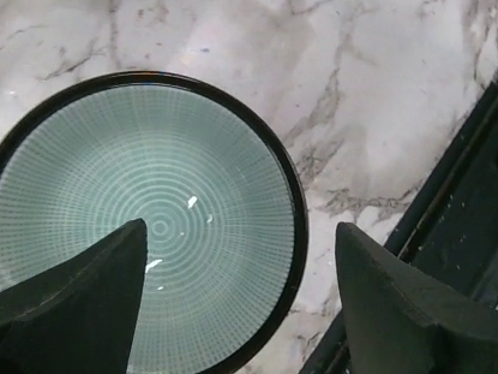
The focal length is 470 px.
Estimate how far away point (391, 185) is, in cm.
27.3
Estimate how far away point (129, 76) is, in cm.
17.4
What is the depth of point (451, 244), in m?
0.278
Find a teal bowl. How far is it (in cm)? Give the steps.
Position in the image: (180, 185)
Edges: (13, 128), (279, 326)
Size in pixels = √((279 - 13)² + (326 - 128)²) = 332 px
Real size ≈ 12.2 cm
Depth = focal length · real size / size in pixels = 470 · 12.2 / 332 = 17.3 cm
